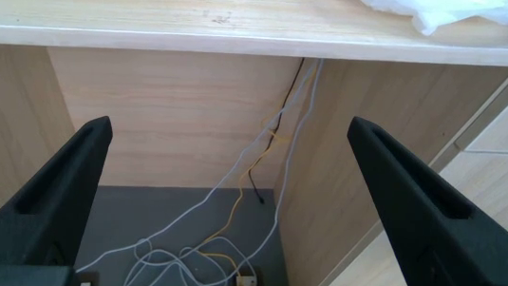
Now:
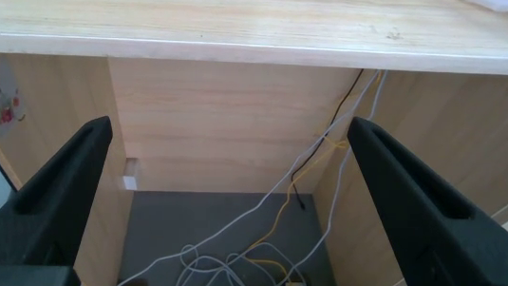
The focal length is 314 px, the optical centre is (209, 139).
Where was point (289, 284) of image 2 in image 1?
[239, 277]
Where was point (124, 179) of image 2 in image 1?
hidden
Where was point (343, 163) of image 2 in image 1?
[288, 158]
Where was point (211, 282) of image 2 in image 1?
[161, 275]
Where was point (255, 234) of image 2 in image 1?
[211, 228]
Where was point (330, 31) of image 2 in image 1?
[156, 16]
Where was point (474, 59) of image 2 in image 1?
[289, 41]
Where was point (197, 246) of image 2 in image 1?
[149, 239]
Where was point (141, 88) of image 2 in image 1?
[85, 82]
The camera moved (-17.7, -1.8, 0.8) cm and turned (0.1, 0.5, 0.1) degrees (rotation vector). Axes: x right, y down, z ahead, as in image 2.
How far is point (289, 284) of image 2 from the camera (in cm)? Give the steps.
In image 1: (239, 277)
Lens distortion: small
With the camera's turn undone = (239, 277) rotated by (-0.1, -0.5, -0.1) degrees = (237, 277)
Disparity in x = 237 - 289 = -52 px
Pixels from centre = 237 - 209 = 28 px
Depth = (focal length * move right - pixels from centre * move ahead) / disparity = (314 * (-17.7) - 28 * 0.8) / (-52) = (-5557.8 - 22.4) / (-52) = -5580.2 / (-52) = 107.3 cm
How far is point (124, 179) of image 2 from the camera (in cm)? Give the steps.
In image 1: hidden, so can't triangulate
Depth ≈ 107.3 cm
